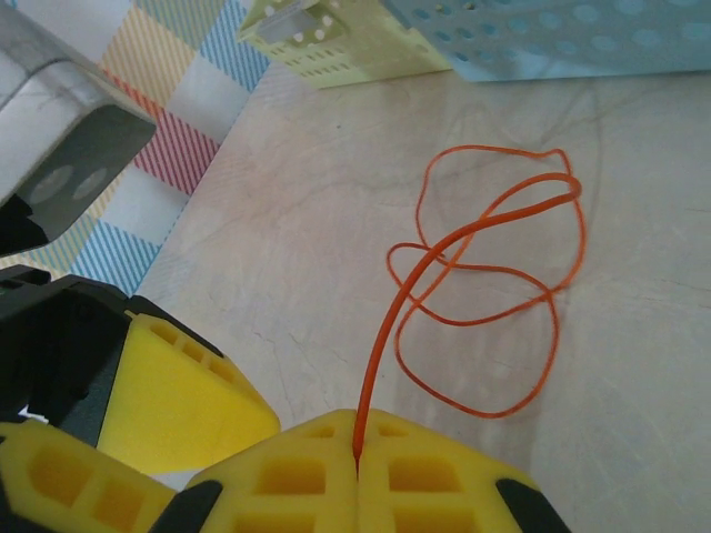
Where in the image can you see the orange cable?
[376,350]

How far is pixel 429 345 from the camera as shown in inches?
7.50

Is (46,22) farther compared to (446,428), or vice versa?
(46,22)

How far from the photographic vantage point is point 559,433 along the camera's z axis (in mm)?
138

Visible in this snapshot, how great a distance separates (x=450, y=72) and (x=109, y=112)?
229mm

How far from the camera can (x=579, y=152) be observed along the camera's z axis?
0.574 feet

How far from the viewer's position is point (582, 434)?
133 mm

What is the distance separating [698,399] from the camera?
4.60 inches

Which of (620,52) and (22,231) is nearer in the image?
(22,231)

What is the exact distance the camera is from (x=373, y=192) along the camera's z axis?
269 mm

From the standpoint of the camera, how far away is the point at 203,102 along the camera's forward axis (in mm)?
606

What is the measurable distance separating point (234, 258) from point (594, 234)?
11.70 inches

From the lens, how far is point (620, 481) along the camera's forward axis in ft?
0.399

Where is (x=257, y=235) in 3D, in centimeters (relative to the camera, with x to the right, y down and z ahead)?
(-7.9, -2.7, 37.0)

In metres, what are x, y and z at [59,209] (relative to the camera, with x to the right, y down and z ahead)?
(-0.065, -0.013, 0.097)

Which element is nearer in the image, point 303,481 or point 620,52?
point 303,481

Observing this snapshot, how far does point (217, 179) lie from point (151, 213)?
159mm

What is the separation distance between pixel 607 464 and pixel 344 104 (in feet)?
1.001
